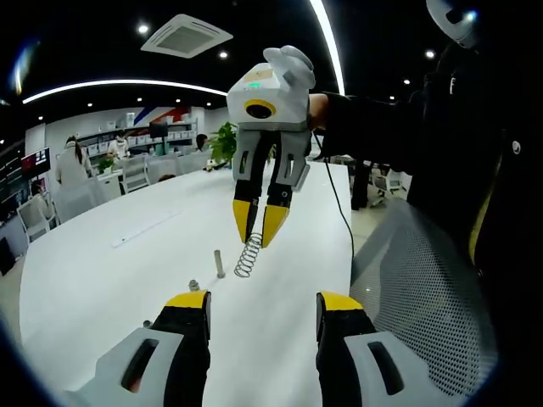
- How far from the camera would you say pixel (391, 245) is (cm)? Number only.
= 24.8
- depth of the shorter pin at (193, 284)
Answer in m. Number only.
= 0.225
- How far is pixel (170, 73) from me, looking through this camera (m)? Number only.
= 2.790
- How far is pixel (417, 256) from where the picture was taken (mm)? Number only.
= 174
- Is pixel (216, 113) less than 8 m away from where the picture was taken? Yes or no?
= Yes.
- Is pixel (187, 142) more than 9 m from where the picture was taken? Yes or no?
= No.
